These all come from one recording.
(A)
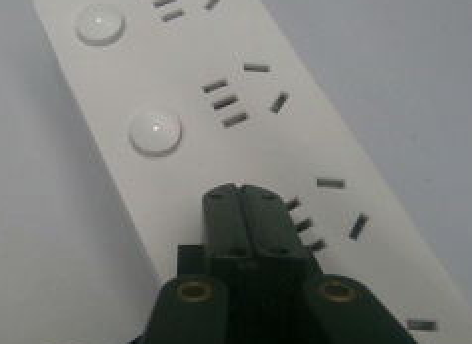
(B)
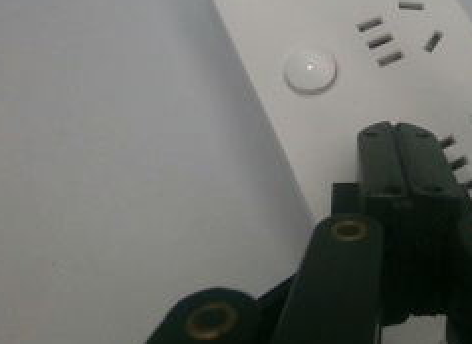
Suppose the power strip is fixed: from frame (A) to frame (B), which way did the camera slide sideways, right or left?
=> left
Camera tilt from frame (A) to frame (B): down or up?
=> down
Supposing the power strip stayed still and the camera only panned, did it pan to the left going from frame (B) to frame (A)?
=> no
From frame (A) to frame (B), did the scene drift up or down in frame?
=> up
